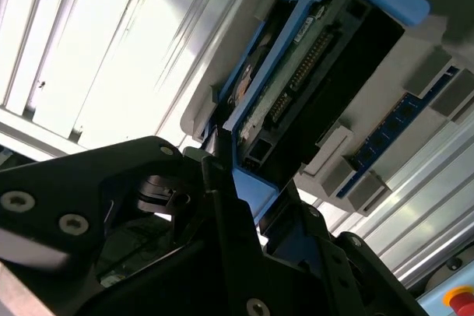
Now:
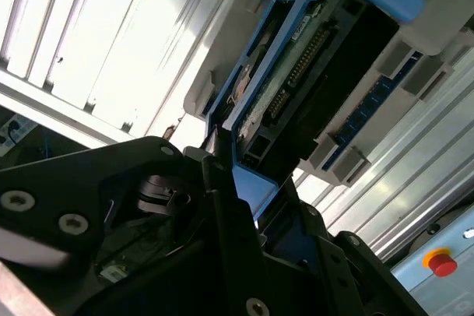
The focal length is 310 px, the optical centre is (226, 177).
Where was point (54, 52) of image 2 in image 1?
[35, 75]
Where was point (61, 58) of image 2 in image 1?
[43, 83]
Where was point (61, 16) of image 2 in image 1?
[41, 38]
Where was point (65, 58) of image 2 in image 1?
[48, 83]
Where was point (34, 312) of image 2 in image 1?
on the gripper
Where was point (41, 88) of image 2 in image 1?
[21, 116]
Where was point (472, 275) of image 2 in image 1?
out of view
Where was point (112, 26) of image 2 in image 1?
[98, 48]
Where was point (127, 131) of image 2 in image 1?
hidden
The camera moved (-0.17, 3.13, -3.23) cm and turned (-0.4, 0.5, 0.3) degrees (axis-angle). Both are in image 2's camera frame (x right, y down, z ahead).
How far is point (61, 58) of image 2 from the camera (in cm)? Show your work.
Match in image 1: (43, 83)
Lens distortion: small
Without the rotation = (43, 83) rotated by (0.4, -0.5, -0.3) degrees = (38, 81)
Disparity in x = 38 − 61 = -23 px
Pixels from centre = 38 − 226 = -188 px
Depth = (focal length × move right − pixels from centre × move ahead) ÷ disparity = (310 × (-0.17) − (-188) × (-3.23)) ÷ (-23) = (-52.7 − 607.24) ÷ (-23) = -659.94 ÷ (-23) = 28.7 cm
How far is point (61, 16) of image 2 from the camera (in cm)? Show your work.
Match in image 1: (41, 38)
Lens distortion: small
Without the rotation = (41, 38) rotated by (0.4, -0.5, -0.3) degrees = (36, 36)
Disparity in x = 36 − 61 = -25 px
Pixels from centre = 36 − 226 = -190 px
Depth = (focal length × move right − pixels from centre × move ahead) ÷ disparity = (310 × (-0.17) − (-190) × (-3.23)) ÷ (-25) = (-52.7 − 613.7) ÷ (-25) = -666.4 ÷ (-25) = 26.7 cm
